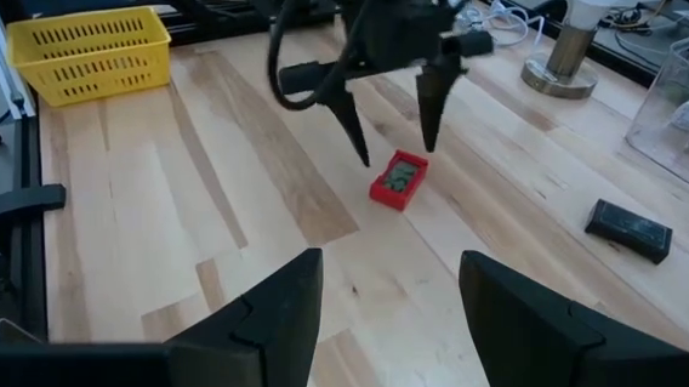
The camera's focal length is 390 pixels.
<question>At what distance from the camera does the spot at (115, 103) appear?</question>
<answer>453 mm</answer>
<question>Depth order question: does the spot at (301, 209) come after the spot at (252, 312) going away from the camera?</question>
<answer>yes</answer>
<question>In this image, is the spot at (77, 301) over 100 mm away from the camera?</question>
<answer>yes</answer>
